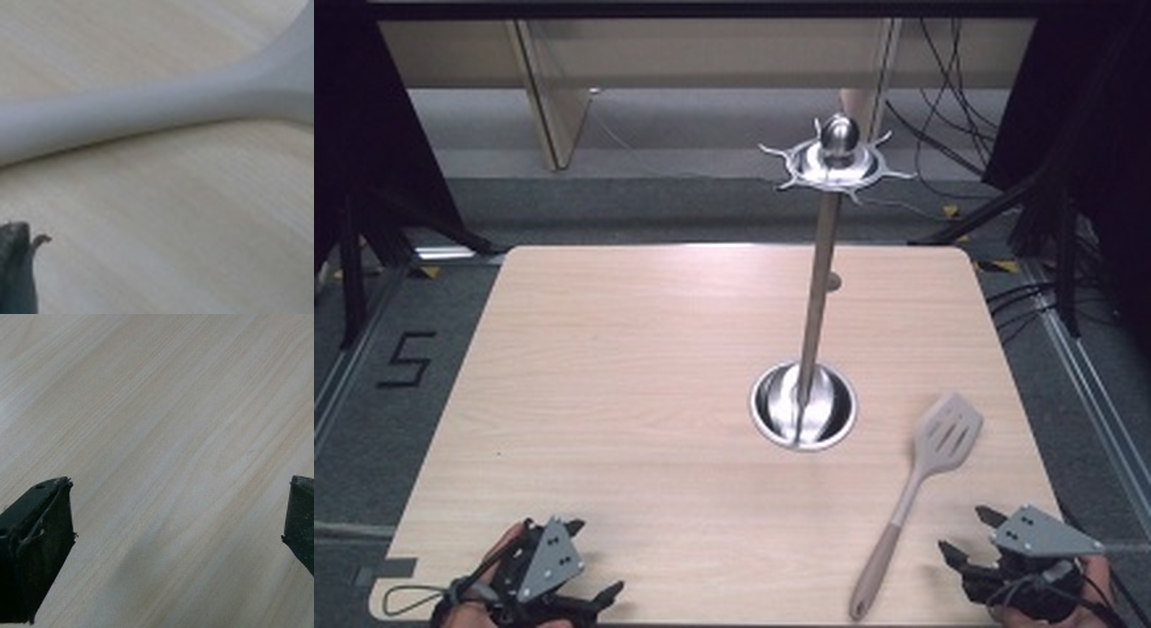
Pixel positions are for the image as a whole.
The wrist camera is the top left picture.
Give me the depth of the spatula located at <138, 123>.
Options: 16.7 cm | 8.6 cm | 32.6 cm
16.7 cm
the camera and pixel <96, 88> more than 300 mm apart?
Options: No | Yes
No
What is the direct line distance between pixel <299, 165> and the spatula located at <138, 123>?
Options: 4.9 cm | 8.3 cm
4.9 cm
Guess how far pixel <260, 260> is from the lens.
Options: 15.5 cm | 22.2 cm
15.5 cm
